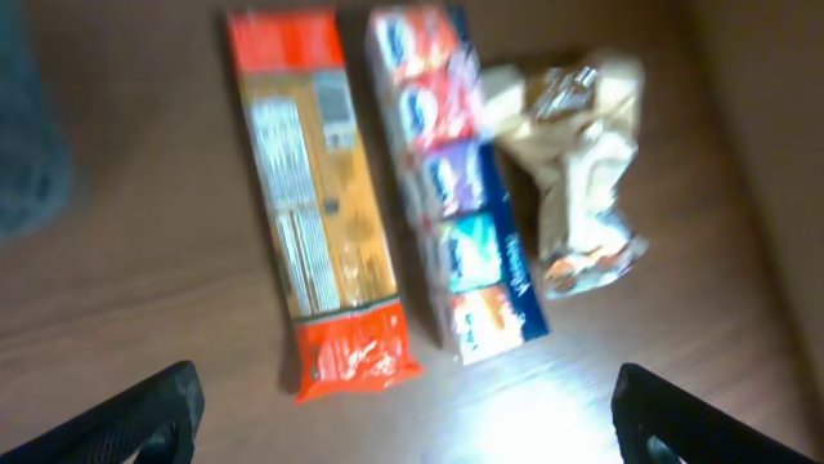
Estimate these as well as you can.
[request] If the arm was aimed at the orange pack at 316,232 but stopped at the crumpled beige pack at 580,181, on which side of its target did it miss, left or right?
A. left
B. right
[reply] B
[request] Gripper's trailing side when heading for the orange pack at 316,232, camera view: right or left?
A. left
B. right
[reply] B
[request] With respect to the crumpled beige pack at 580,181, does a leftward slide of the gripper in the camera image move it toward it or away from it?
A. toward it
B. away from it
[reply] B
